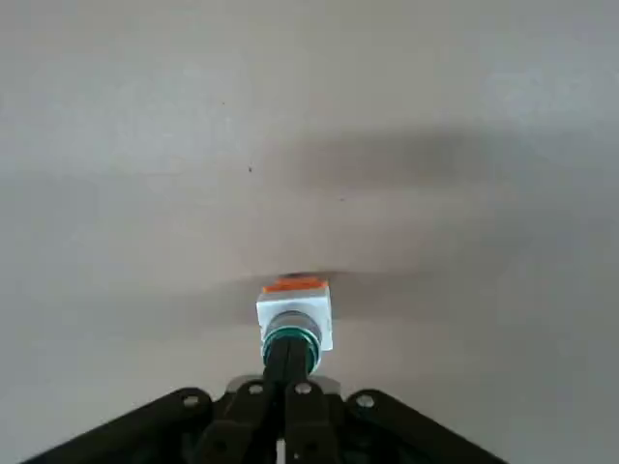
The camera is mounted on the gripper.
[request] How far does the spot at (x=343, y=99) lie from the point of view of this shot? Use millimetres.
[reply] About 208mm from the camera.
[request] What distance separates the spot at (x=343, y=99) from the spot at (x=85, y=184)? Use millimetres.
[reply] Roughly 159mm in a straight line.
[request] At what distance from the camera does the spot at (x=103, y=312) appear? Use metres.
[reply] The depth is 0.239m.
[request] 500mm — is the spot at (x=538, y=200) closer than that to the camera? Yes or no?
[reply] yes
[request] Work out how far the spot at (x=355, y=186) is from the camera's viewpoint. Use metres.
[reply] Around 0.219m.
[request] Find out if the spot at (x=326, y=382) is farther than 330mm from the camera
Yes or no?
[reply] no
